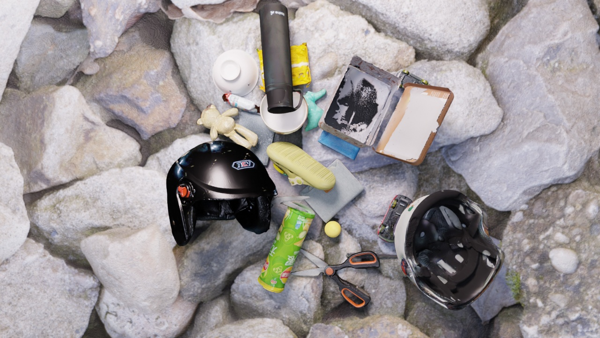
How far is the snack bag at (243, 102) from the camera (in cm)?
105.7
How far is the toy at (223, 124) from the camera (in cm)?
105.2
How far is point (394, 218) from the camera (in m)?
1.030
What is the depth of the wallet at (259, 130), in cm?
107.8
